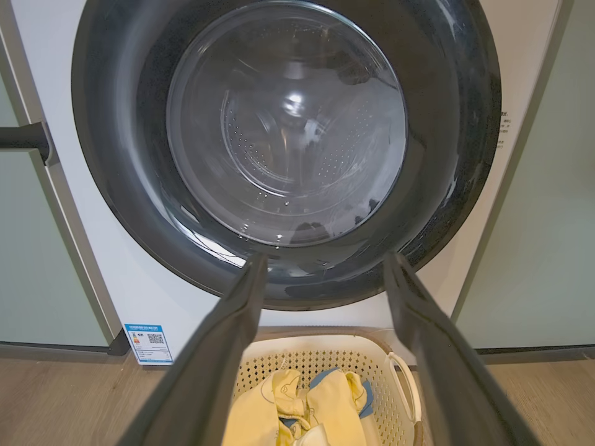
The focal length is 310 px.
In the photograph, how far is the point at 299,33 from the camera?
32.8 centimetres

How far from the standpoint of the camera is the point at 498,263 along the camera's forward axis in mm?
458

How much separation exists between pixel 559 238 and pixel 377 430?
43.5 centimetres

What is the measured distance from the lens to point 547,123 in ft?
1.118

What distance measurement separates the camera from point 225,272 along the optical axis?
1.467 ft

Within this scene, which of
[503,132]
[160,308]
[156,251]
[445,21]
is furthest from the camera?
[160,308]

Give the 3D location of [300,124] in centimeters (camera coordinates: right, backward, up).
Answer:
(0.4, -38.7, 12.6)

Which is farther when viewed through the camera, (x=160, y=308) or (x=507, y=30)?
(x=160, y=308)

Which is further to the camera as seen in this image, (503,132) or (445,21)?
(503,132)

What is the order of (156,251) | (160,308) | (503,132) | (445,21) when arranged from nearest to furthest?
(445,21) → (503,132) → (156,251) → (160,308)

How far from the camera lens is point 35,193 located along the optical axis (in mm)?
435

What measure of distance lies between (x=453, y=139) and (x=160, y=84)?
1.109 feet

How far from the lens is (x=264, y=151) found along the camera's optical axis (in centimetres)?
41.2

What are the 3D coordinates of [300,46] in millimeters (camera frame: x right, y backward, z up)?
(4, -336, 200)

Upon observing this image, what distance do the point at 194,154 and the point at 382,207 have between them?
0.259 m

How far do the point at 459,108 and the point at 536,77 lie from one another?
108 millimetres

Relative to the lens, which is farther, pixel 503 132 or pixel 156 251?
pixel 156 251

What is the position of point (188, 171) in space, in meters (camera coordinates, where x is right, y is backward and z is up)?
(-0.145, -0.417, 0.069)

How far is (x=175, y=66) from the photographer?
343 mm

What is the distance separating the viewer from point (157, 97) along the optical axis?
35.5cm

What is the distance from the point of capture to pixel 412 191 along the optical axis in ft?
1.219

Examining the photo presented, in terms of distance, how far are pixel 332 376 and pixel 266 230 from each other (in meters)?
0.274

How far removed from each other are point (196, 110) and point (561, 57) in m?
0.433
